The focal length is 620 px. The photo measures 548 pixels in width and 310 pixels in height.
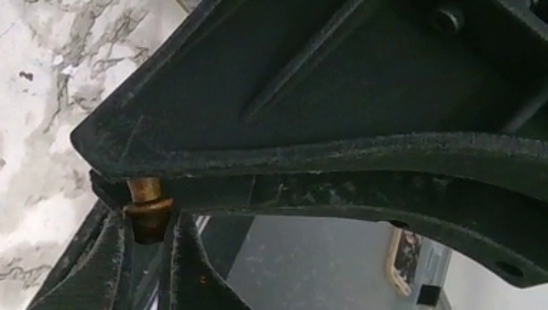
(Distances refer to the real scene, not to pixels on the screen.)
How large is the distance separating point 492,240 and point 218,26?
0.288 ft

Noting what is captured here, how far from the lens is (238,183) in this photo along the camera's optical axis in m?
0.151

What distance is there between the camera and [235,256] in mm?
519

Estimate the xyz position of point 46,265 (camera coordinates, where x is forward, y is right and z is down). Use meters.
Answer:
(0.358, -0.137, 0.066)

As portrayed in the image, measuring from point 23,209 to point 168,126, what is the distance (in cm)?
25.2

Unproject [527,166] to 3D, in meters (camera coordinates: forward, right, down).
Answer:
(0.123, 0.047, 0.002)

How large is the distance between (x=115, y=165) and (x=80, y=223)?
0.275 meters

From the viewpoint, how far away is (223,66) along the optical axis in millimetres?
132

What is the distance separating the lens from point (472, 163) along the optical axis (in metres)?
0.126

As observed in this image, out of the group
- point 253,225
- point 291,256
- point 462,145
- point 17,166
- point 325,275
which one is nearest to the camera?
point 462,145

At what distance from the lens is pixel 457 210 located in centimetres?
16.3

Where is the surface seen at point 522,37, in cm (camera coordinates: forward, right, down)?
(12.5, 4.7, -2.2)

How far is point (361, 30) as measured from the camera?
135 millimetres

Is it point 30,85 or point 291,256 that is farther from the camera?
point 291,256

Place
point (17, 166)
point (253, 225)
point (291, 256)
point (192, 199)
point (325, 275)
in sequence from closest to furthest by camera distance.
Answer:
point (192, 199) < point (17, 166) < point (253, 225) < point (291, 256) < point (325, 275)

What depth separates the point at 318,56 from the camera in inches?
5.17

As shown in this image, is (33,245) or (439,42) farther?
(33,245)

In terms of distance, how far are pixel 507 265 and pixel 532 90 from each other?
0.061 meters

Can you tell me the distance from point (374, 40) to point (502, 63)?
26 millimetres

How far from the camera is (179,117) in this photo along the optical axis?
0.129 meters

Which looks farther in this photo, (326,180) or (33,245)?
(33,245)

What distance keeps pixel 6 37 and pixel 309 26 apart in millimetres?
258

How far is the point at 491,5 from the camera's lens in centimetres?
12.5
